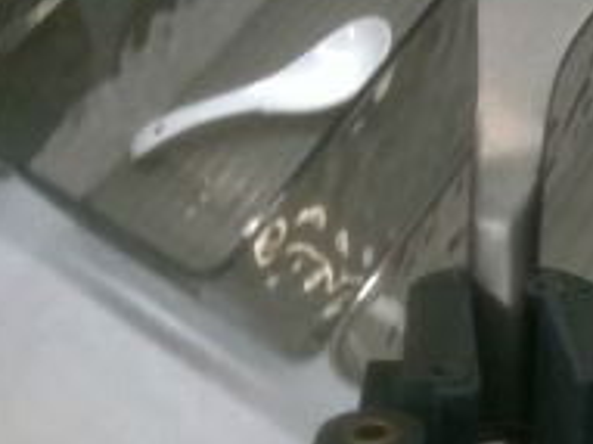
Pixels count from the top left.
Question: Need depth of the knife at x=538, y=45 from the camera. [millimeters] Reply in plain English.
Answer: From the lens, the knife at x=538, y=45 is about 84 millimetres away.

Question: Along the viewing direction, how far away is the point at x=504, y=97? [millimeters] Reply in plain English.
Answer: The camera sees the point at x=504, y=97 at a depth of 84 millimetres.

Question: The point at x=305, y=13 — depth? [millimeters] Reply in plain English.
Answer: The distance from the camera to the point at x=305, y=13 is 363 millimetres.

Question: depth of the point at x=60, y=398
[millimeters] Reply in plain English.
Answer: Relative to the camera, the point at x=60, y=398 sits at a depth of 294 millimetres.

